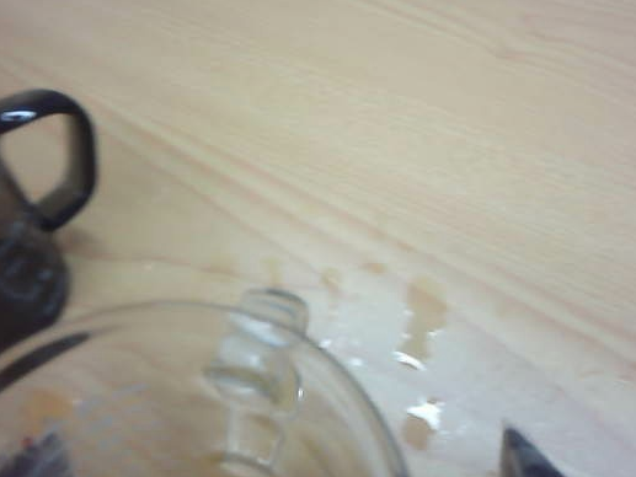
### depth from camera for point 270,392
In mm, please.
135 mm

### depth from camera for point 495,73
In mm, please.
220 mm

### depth from camera for point 83,25
In mm, please.
255 mm

### depth from camera for point 266,224
In mm, please.
171 mm

### depth from camera for point 293,288
In mm, please.
155 mm

